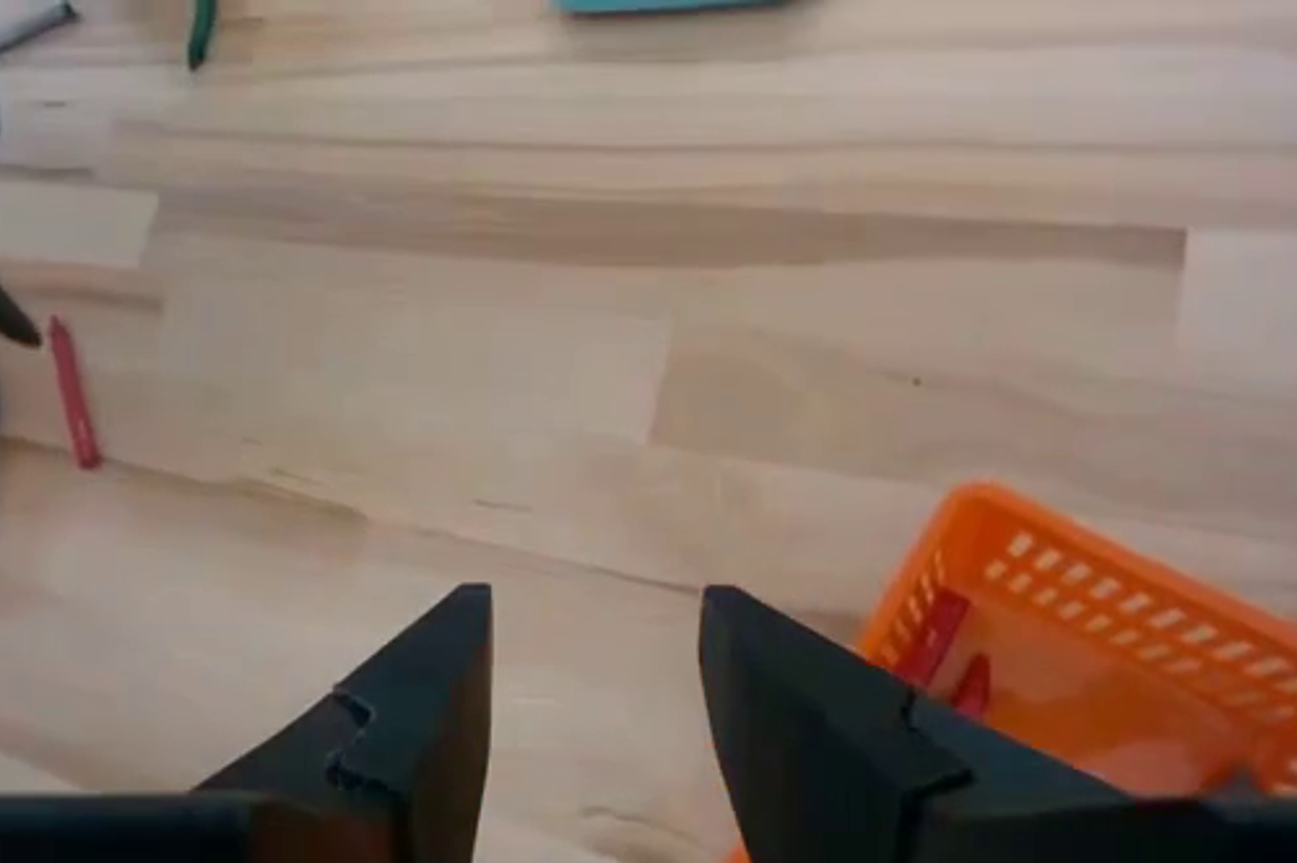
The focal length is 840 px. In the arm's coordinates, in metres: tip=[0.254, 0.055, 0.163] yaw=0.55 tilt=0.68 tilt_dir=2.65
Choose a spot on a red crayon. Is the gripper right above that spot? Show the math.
Red crayon: at (84, 445)
Where the gripper would land: (771, 640)
Gap right in the image ≈ -0.304 m
Gap up in the image ≈ 0.090 m
Image right, in the arm's axes = (cos(yaw), sin(yaw)) = (cos(0.55), sin(0.55)) = (0.853, 0.523)
Image up, in the arm's axes = (-sin(yaw), cos(yaw)) = (-0.523, 0.853)
Move = gap right * image right + gap up * image up = -0.304 * (0.853, 0.523) + 0.090 * (-0.523, 0.853) = (-0.306, -0.082) m
Target = tip + move = (0.254, 0.055) + (-0.306, -0.082) = (-0.052, -0.027) m
Length of the move = sqrt((-0.306)^2 + (-0.082)^2) = 0.317 m
Lined up (within 0.02 m)? 0.317 >= 0.02, so no
